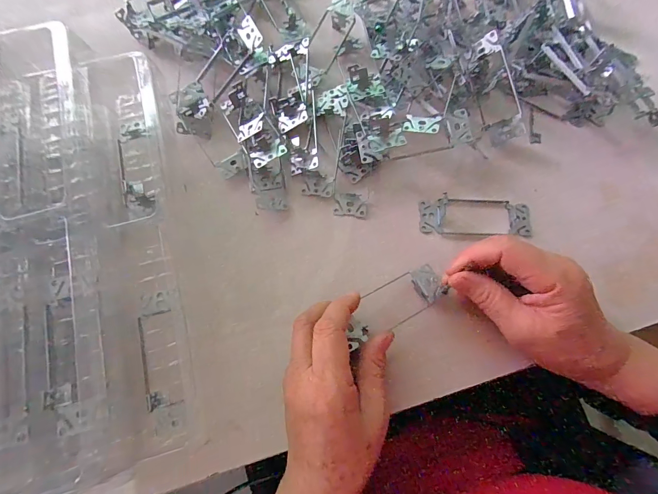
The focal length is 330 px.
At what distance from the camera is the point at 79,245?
252 millimetres

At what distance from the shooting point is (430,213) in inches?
12.74

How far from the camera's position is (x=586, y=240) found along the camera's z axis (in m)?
0.319

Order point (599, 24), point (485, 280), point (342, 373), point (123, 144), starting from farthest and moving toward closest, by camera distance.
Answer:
point (599, 24)
point (123, 144)
point (485, 280)
point (342, 373)

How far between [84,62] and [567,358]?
0.454 m

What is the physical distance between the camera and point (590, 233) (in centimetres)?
32.0

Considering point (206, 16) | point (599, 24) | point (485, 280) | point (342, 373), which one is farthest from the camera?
point (599, 24)

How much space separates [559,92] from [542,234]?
158 mm

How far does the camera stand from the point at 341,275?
12.17 inches

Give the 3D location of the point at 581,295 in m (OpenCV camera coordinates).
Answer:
(0.176, 0.034, 0.229)

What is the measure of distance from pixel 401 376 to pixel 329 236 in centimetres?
14.2

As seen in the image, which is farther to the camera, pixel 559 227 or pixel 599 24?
pixel 599 24

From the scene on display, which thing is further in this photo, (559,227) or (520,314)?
(559,227)

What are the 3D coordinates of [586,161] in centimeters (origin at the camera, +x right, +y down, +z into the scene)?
(26.2, -8.6, 33.3)

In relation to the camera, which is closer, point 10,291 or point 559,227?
point 10,291

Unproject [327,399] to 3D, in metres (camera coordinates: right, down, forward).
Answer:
(-0.001, 0.101, 0.217)

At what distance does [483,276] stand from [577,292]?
6.0 cm

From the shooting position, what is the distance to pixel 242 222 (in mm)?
325

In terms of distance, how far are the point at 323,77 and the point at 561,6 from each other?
271mm

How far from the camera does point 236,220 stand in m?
0.324

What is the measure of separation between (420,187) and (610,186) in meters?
0.189

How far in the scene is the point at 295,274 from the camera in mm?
312

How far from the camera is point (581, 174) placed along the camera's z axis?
0.331m
